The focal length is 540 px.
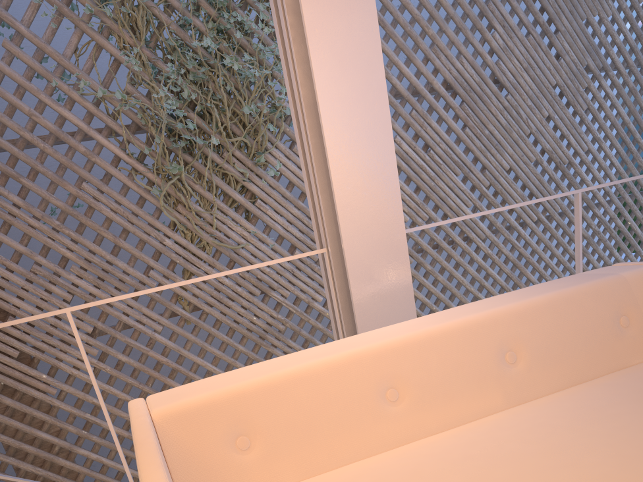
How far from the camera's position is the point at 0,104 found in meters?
3.73

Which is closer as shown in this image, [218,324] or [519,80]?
[218,324]

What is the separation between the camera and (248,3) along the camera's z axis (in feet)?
9.51

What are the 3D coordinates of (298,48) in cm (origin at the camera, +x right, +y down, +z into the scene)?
(-5, -35, 129)

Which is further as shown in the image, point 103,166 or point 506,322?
point 103,166

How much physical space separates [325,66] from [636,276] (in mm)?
693

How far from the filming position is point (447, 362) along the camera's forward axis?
85 cm

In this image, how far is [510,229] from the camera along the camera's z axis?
11.9 feet

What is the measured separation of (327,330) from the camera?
2935 mm

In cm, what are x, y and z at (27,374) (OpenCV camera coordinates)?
(-128, 55, 233)

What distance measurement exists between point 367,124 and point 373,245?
0.75ft

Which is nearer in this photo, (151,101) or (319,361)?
(319,361)

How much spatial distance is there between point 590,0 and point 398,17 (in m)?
1.34

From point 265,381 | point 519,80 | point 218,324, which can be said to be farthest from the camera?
point 519,80

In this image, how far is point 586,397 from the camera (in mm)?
808

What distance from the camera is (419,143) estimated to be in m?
4.73

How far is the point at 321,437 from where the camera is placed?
0.75 metres

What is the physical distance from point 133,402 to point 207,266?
1918 millimetres

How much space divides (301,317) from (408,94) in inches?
48.9

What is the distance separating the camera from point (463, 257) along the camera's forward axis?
3443 millimetres

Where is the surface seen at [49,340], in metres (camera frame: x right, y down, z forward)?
(-1.16, 0.40, 2.33)

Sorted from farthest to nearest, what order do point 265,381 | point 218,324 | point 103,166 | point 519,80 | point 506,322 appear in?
point 519,80, point 218,324, point 103,166, point 506,322, point 265,381

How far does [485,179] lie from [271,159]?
1310mm
